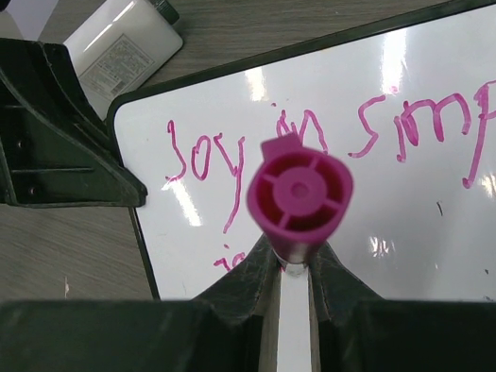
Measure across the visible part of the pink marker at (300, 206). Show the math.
Actual size ≈ 1.6 cm
Edges: (253, 178), (336, 227)
Size in pixels = √((336 - 253)² + (227 - 178)²) = 96 px
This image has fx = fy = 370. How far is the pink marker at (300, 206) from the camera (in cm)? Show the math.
Depth = focal length · actual size / size in pixels = 370 · 1.6 / 96 = 6.2 cm
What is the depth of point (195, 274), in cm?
23.1
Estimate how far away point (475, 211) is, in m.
0.160
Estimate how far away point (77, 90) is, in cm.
24.6
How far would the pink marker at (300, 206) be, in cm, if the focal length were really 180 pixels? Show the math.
Depth = focal length · actual size / size in pixels = 180 · 1.6 / 96 = 3.0 cm
